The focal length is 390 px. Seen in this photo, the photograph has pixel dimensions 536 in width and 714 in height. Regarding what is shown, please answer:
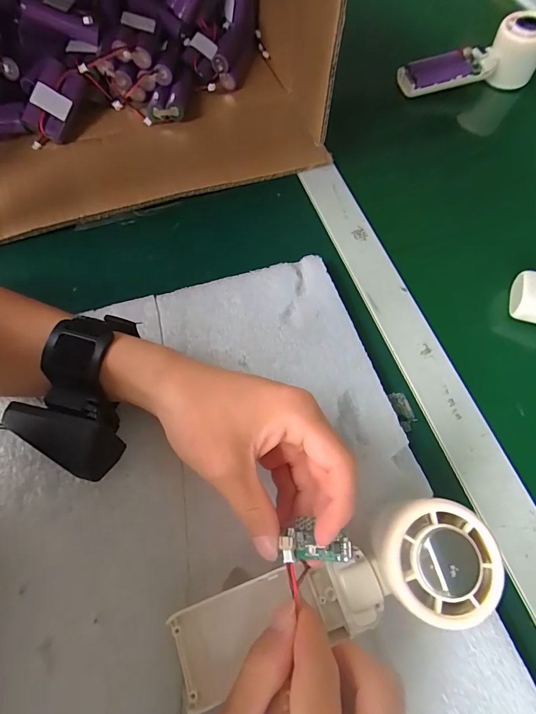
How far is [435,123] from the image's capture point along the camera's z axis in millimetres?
479

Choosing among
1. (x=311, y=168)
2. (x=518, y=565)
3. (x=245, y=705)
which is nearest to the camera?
(x=245, y=705)

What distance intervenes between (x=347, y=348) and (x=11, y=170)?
341mm

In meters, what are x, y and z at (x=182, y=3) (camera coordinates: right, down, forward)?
(-0.087, -0.360, 0.386)

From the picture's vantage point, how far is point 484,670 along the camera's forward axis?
0.213 meters

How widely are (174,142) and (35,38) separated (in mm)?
166

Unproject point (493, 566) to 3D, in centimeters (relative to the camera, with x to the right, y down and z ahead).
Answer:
(10.9, 10.1, 18.6)

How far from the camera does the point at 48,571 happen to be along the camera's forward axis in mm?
227

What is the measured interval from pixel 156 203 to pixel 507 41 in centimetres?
43.7

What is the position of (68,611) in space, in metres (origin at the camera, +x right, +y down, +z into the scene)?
(-0.111, 0.142, 0.219)

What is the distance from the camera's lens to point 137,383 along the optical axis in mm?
214

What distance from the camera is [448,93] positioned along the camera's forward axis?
45.3cm

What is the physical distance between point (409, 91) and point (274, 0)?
0.585ft

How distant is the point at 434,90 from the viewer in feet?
1.444

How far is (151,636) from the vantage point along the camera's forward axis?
218 mm

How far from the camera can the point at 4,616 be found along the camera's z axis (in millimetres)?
217

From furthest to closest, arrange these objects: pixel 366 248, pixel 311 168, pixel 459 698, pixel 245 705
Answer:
pixel 311 168 > pixel 366 248 > pixel 459 698 > pixel 245 705

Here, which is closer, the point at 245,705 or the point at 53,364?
the point at 245,705

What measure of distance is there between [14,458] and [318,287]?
247 mm

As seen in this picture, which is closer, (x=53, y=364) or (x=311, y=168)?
(x=53, y=364)

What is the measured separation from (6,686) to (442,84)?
0.632m

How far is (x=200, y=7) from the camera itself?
38.8 cm

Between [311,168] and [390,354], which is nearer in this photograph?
[390,354]
